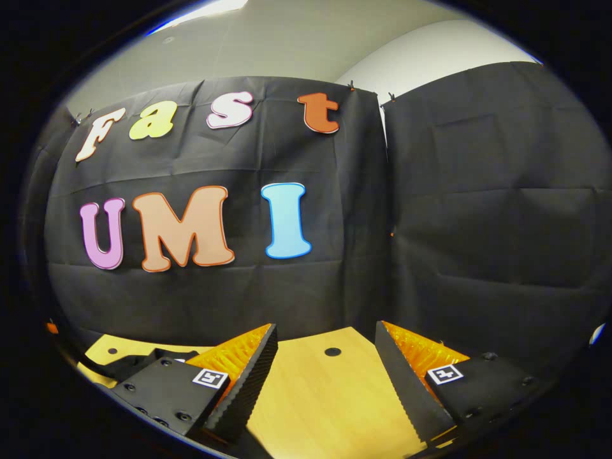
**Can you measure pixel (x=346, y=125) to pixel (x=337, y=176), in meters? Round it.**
0.33

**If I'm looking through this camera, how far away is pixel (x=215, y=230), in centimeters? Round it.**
68

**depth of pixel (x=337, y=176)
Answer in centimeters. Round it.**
85

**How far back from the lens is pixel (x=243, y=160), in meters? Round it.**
0.73

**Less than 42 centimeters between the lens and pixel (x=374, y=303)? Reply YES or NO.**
NO.

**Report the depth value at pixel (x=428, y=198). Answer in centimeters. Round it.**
79

